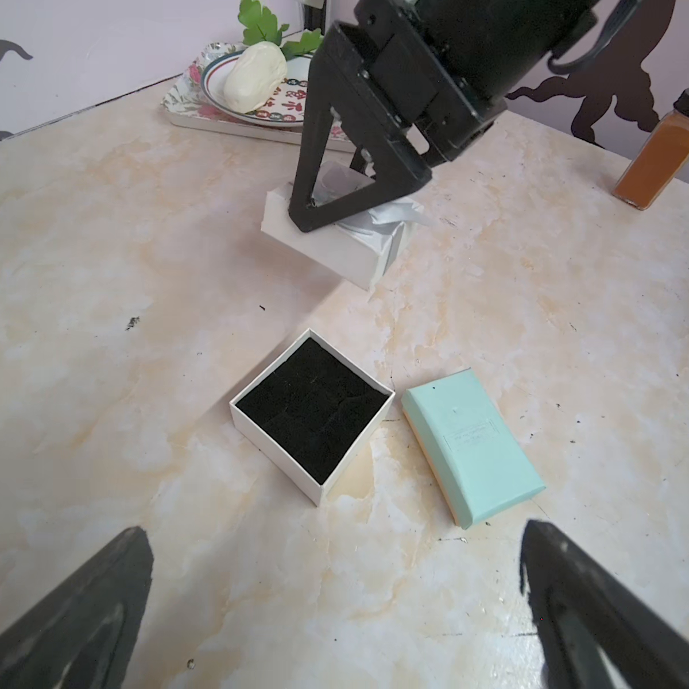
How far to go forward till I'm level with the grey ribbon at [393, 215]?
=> 5.9 inches
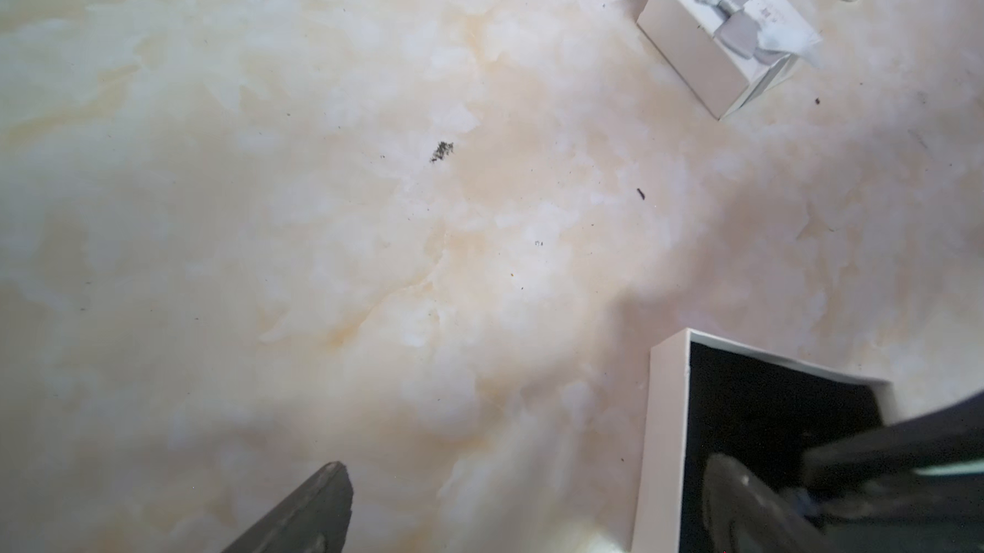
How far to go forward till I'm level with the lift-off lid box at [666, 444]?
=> 1.0 inches
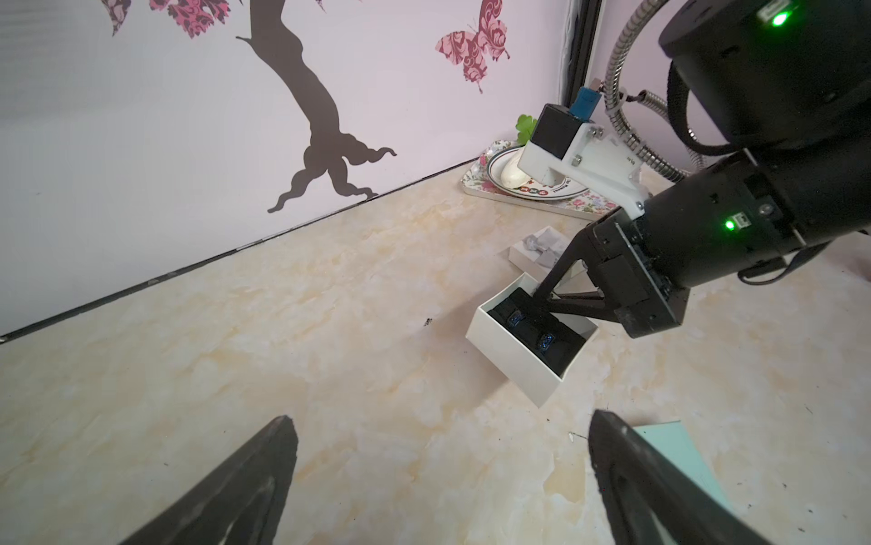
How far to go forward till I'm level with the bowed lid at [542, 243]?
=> 12.6 inches
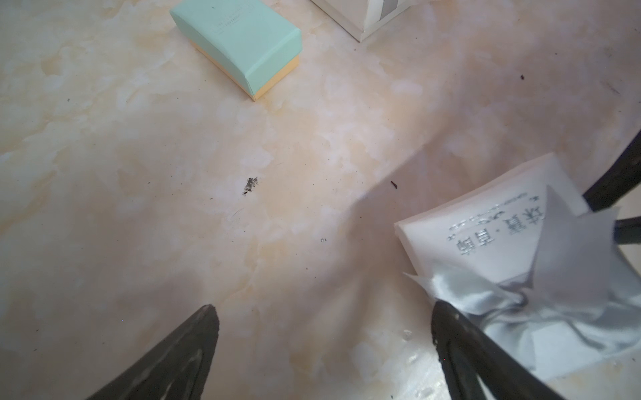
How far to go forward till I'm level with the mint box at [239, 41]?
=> 4.4 inches
